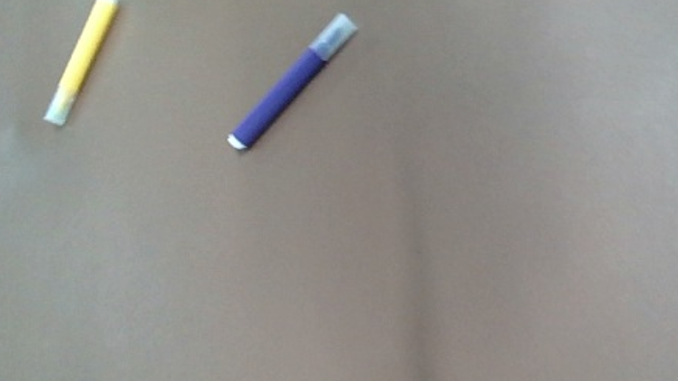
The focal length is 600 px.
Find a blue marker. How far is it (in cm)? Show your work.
Pixel: (342, 28)
Opposite edges: (235, 147), (349, 19)
Span in pixels = √((349 - 235)² + (147 - 19)²) = 171 px
Actual span ≈ 13.0 cm
Distance from the camera = focal length · actual span / span in pixels = 600 · 13.0 / 171 = 45.6 cm
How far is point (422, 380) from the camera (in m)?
0.376
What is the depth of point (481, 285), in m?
0.374
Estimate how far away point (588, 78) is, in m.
0.374
